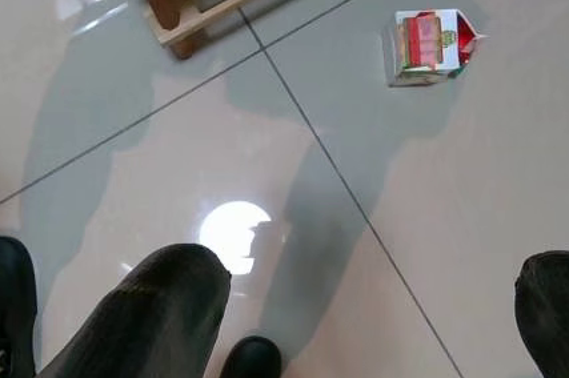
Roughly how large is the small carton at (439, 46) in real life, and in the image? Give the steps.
True span ≈ 11.0 cm
Endpoints: (384, 49), (476, 45)
Span in pixels = √((476 − 384)² + (49 − 45)²) = 92 px
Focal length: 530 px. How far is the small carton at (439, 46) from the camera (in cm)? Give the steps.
Distance from the camera = focal length × true span / span in pixels = 530 × 11.0 / 92 = 63.4 cm
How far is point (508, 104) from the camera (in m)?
0.691
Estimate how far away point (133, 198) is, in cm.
64.9
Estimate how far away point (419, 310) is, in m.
0.676
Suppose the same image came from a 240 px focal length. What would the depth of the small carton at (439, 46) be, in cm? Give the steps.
Distance from the camera = focal length × true span / span in pixels = 240 × 11.0 / 92 = 28.7 cm
